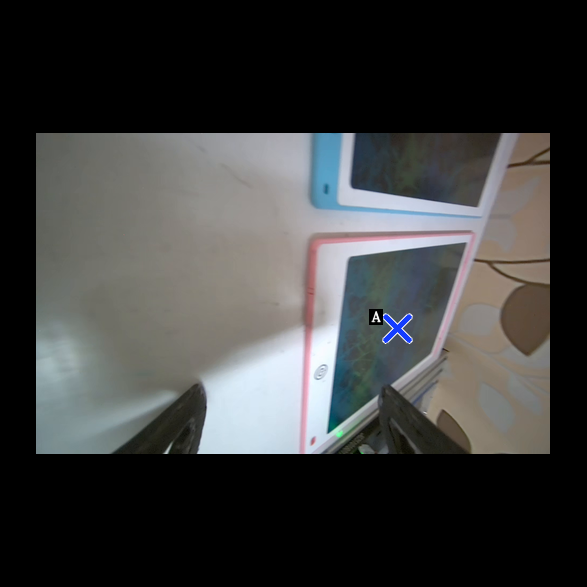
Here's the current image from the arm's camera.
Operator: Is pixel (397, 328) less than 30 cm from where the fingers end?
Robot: Yes
